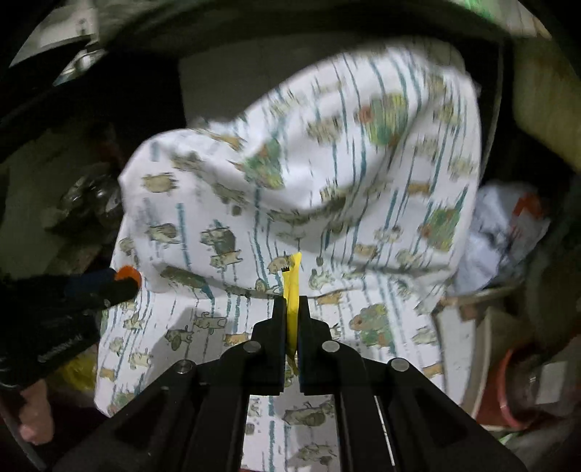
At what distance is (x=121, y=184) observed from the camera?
0.204 metres

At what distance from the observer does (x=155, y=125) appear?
477mm

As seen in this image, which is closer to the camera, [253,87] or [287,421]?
[287,421]

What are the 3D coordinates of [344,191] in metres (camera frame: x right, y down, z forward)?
(0.060, -0.059, 0.238)

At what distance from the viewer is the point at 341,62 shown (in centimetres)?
21.4

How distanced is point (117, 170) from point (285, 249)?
478 mm

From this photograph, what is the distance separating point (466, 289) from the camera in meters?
0.365

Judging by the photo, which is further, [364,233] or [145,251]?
[364,233]

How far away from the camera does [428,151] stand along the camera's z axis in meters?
0.233

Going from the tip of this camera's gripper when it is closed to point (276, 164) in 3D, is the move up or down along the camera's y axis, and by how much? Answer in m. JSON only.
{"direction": "up", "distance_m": 0.126}

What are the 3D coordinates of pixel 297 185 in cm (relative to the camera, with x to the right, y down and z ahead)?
(0.8, -6.4, 23.7)

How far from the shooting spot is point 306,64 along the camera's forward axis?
44.4 centimetres

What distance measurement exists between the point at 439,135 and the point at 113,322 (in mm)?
620

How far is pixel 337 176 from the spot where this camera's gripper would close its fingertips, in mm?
160

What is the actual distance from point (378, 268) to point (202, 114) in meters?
0.663

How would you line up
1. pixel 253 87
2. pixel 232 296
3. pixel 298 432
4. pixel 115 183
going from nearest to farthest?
pixel 298 432 < pixel 232 296 < pixel 115 183 < pixel 253 87

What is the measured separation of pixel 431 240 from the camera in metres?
0.300

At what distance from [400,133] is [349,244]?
18.5 centimetres

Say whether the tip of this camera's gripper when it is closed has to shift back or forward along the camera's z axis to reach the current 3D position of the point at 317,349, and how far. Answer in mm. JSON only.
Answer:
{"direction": "back", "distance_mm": 56}

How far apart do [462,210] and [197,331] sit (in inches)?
17.84

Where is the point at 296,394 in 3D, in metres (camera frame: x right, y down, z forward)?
(0.008, 0.193, 0.241)

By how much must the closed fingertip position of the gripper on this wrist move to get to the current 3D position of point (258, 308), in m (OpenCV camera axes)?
(-0.052, 0.067, 0.217)

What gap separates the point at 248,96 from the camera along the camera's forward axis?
529mm

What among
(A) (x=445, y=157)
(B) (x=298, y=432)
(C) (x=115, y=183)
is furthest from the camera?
(C) (x=115, y=183)

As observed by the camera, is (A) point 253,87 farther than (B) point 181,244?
Yes

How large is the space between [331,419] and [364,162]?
0.308 metres

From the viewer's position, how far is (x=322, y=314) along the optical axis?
33.4cm
